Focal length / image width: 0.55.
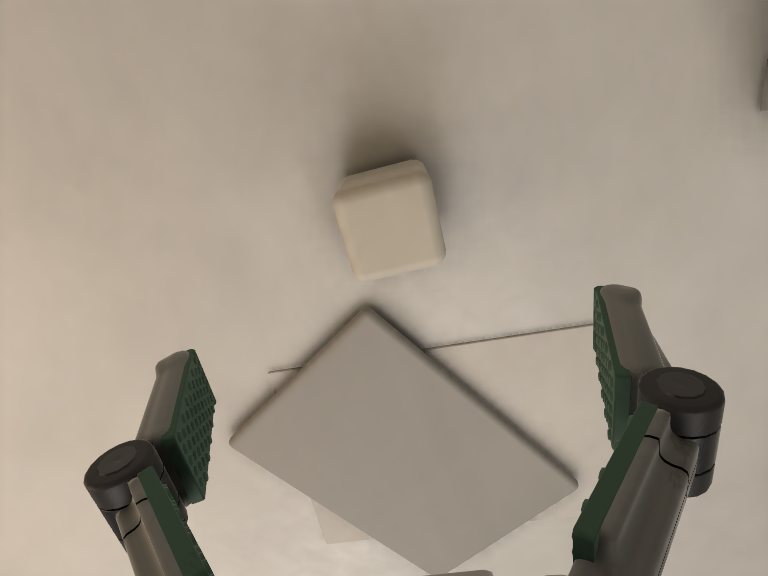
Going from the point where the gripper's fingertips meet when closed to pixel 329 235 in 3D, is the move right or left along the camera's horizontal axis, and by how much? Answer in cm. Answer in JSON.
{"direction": "left", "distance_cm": 4.2}

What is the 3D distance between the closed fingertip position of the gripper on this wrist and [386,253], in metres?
0.106

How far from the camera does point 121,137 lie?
0.936 ft

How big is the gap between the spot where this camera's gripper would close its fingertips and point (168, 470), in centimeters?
7.8

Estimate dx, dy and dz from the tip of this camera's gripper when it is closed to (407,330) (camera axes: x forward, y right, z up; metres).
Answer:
(0.185, 0.015, -0.012)

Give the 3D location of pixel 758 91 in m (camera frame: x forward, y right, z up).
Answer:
(0.270, 0.232, 0.121)

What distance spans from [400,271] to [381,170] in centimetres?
6.5

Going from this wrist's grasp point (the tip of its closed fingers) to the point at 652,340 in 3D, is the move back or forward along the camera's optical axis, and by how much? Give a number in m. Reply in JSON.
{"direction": "back", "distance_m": 0.042}

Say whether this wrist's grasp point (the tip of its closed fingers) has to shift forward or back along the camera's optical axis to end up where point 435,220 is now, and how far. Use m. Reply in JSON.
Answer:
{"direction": "forward", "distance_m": 0.092}

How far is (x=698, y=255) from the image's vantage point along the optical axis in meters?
0.314

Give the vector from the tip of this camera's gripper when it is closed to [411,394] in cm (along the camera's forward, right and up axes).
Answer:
(19.1, 1.9, -6.4)

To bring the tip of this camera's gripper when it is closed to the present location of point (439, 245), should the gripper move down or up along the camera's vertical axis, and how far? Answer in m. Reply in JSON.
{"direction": "up", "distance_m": 0.046}

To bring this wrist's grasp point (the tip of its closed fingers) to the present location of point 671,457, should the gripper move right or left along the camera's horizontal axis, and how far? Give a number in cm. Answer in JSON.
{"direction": "right", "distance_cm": 5.5}

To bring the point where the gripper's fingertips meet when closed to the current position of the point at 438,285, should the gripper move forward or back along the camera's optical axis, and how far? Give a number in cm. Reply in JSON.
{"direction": "forward", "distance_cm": 16.9}

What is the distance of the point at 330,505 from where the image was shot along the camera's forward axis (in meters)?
0.399

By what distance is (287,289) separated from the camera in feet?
1.077

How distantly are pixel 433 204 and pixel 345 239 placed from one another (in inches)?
2.13

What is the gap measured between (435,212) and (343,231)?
0.054 metres

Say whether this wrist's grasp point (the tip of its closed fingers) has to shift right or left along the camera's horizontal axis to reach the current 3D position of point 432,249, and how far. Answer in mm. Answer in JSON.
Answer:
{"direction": "right", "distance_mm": 25}

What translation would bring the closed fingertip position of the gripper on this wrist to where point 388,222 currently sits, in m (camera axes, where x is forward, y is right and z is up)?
(0.090, 0.000, 0.058)
